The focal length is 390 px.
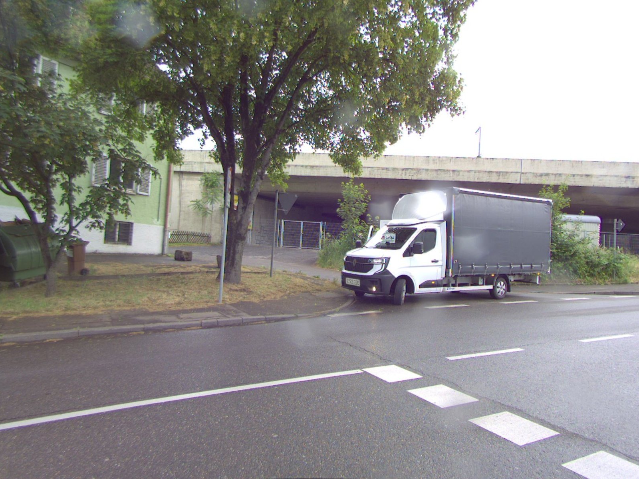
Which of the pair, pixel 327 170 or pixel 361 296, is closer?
pixel 361 296

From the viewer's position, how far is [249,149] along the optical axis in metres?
11.0

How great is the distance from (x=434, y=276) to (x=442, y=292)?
1.99 metres

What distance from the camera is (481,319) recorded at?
820 centimetres

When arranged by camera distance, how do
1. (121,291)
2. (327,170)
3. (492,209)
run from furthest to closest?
(327,170), (492,209), (121,291)

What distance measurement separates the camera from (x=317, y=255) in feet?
75.1

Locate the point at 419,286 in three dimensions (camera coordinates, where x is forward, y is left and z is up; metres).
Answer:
(11.09, -2.79, -1.28)

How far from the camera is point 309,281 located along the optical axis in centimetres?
1266

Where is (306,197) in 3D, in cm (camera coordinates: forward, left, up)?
(3945, 133, 406)

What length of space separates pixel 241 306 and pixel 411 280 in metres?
4.86

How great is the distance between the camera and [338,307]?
9684 mm

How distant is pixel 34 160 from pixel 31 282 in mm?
2778

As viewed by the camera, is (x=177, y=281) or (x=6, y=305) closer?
(x=6, y=305)

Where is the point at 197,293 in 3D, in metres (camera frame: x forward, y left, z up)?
(9.73, 3.04, -1.29)

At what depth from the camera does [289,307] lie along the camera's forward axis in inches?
350

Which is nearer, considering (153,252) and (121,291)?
(121,291)

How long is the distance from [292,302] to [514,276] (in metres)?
8.95

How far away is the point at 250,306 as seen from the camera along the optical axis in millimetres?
8745

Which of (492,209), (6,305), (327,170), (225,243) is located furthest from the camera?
(327,170)

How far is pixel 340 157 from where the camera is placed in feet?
50.5

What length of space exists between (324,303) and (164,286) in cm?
420

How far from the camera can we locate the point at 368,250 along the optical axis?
35.6ft

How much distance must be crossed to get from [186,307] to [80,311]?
6.53 ft
